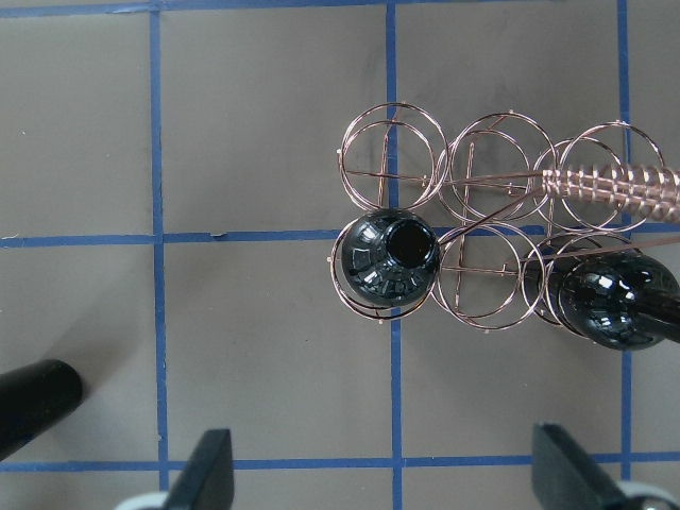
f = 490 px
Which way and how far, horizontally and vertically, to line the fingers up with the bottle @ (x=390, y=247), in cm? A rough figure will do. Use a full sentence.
Before approaching the bottle @ (x=390, y=247), the arm must first move 1 cm right and 5 cm up.
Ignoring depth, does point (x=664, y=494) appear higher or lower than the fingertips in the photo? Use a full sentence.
In the photo, point (x=664, y=494) appears lower than the fingertips.
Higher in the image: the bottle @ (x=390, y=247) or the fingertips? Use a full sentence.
In the image, the bottle @ (x=390, y=247) appears higher than the fingertips.
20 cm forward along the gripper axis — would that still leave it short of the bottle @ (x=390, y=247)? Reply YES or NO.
NO
